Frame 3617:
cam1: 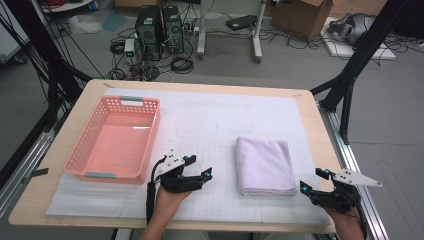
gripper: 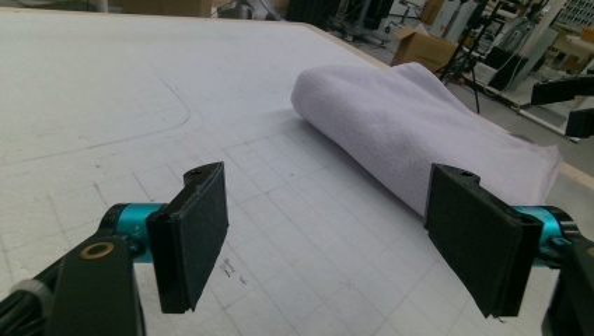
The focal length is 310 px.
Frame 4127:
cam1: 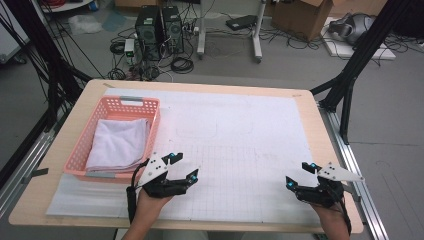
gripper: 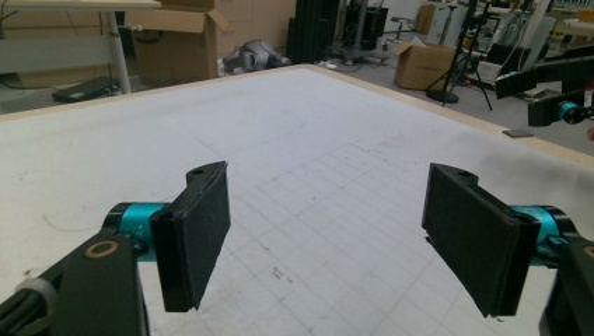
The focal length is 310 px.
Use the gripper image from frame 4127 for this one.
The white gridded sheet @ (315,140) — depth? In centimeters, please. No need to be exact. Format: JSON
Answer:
{"estimate_cm": 35}
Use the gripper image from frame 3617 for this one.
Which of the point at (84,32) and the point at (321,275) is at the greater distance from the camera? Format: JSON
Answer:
{"estimate": "point at (84,32)"}
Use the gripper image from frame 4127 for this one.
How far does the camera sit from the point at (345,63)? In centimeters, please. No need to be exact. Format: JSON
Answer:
{"estimate_cm": 332}
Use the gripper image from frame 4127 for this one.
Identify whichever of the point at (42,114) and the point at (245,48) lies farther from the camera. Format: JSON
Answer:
{"estimate": "point at (245,48)"}
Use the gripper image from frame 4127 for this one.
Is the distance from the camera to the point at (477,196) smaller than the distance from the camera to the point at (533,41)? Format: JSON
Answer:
{"estimate": true}
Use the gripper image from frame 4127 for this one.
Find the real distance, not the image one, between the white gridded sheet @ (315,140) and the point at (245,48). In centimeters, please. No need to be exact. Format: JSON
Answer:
{"estimate_cm": 237}
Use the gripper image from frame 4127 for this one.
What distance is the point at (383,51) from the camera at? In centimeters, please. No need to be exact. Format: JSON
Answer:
{"estimate_cm": 383}
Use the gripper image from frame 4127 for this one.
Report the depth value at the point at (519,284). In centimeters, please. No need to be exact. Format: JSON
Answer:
{"estimate_cm": 7}
